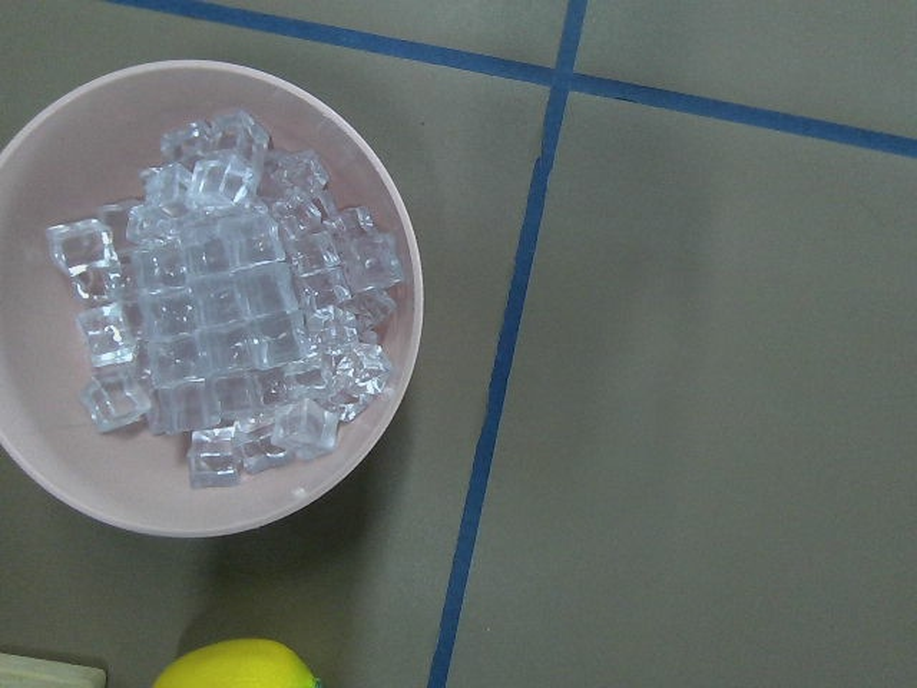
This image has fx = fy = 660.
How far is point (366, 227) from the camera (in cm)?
32.5
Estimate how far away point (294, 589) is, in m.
0.377
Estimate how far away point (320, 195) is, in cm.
32.9
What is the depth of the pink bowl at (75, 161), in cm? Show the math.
Physical span ≈ 20.0 cm
Edge pixels: (211, 62), (211, 535)
Span in the image = 535 − 62 = 473 px
Distance from the camera = focal length × physical span ÷ span in the image = 660 × 20.0 ÷ 473 = 27.9 cm
